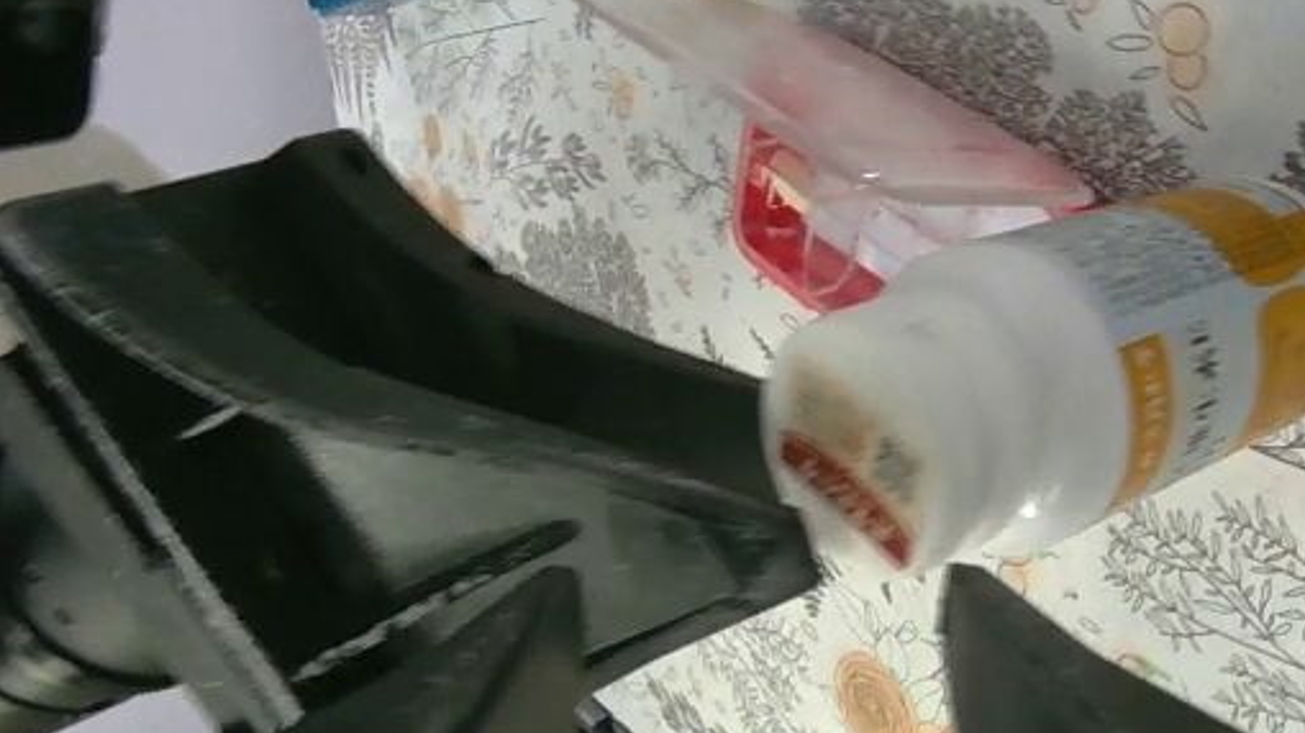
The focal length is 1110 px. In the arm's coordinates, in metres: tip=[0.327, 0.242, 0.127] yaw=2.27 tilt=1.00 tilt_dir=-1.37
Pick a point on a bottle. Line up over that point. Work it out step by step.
Bottle: pixel (1093, 347)
Going straight down, the gripper lands at: (1285, 367)
Gap right in the image ≈ 0.009 m, after correcting for the viewing angle (in raw pixels, the point is left of the landing spot)
Gap up in the image ≈ 0.025 m
Image right, in the arm's axes = (cos(yaw), sin(yaw)) = (cos(2.27), sin(2.27)) = (-0.644, 0.765)
Image up, in the arm's axes = (-sin(yaw), cos(yaw)) = (-0.765, -0.644)
Move = gap right × image right + gap up × image up = 0.009 × (-0.644, 0.765) + 0.025 × (-0.765, -0.644) = (-0.025, -0.009) m
Goal = tip + move = (0.327, 0.242) + (-0.025, -0.009) = (0.302, 0.233) m
Length of the move = √((-0.025)² + (-0.009)²) = 0.027 m
Lined up before the move (within 0.02 m)? 0.027 ≥ 0.02, so no
